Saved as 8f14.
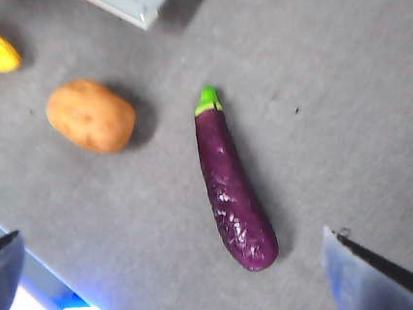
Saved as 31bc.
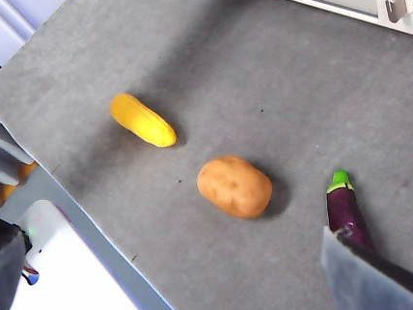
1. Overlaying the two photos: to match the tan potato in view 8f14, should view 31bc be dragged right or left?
Left.
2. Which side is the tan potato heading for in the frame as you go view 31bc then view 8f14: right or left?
Left.
